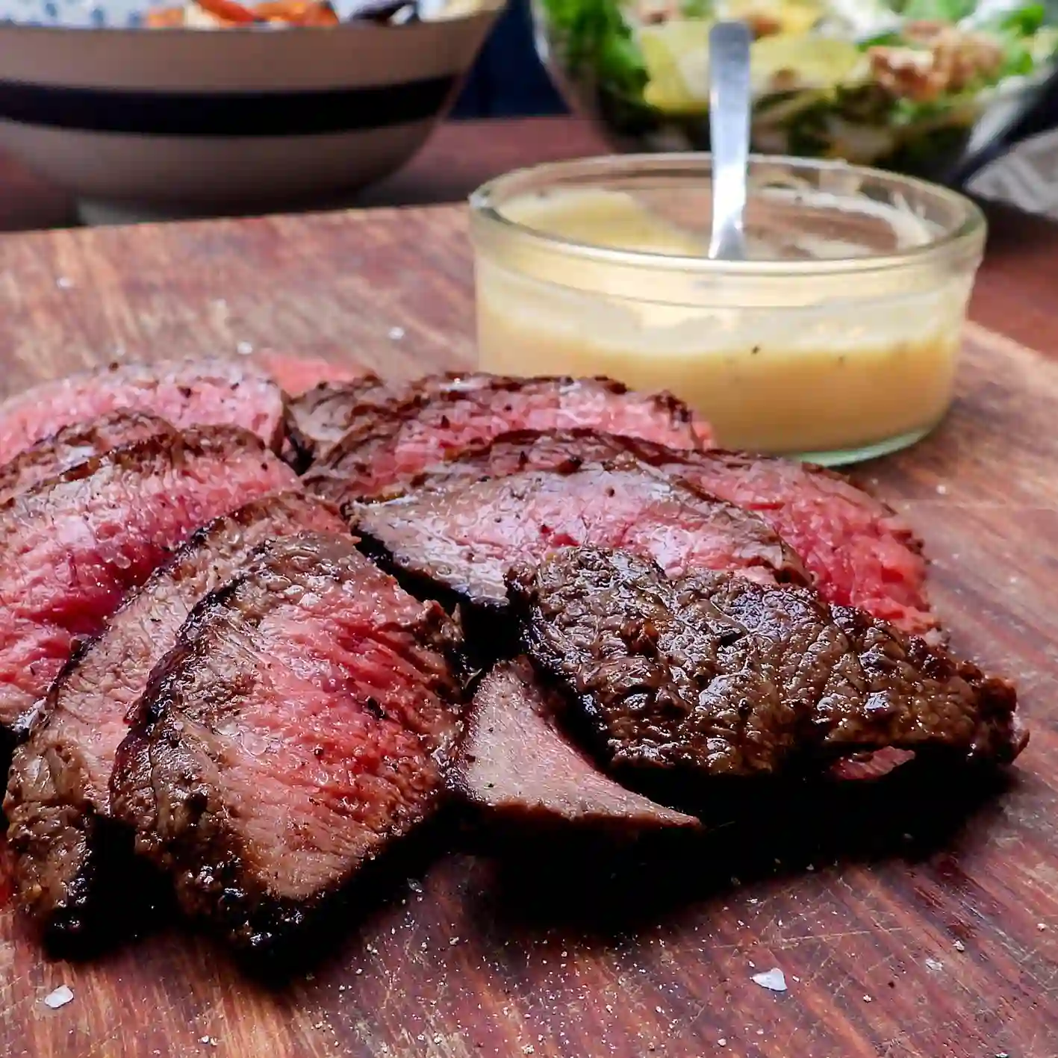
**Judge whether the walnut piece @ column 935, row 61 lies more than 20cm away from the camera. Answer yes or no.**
Yes

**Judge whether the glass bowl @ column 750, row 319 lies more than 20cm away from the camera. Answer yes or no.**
Yes

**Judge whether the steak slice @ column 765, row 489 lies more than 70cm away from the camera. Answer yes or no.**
No

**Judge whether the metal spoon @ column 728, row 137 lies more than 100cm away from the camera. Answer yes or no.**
No

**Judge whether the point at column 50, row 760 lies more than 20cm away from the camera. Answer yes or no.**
Yes

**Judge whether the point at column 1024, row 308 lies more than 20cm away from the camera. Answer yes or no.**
Yes

